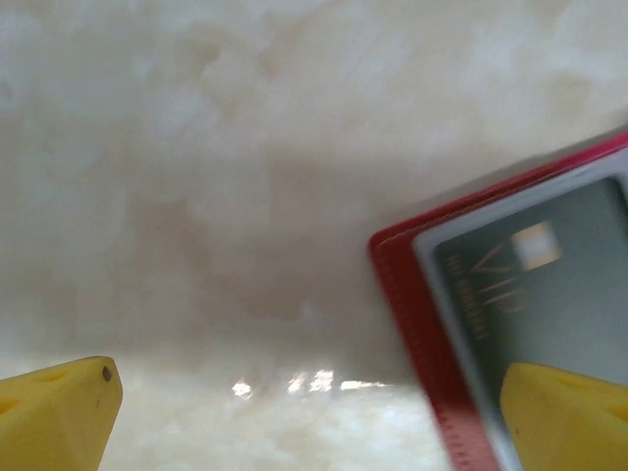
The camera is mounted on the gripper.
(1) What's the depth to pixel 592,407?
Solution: Roughly 69mm
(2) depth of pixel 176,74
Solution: Roughly 118mm
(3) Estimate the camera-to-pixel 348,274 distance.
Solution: Roughly 119mm
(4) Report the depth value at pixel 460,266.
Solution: Roughly 112mm
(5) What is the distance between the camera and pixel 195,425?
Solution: Roughly 129mm
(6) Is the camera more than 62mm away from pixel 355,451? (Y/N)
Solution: Y
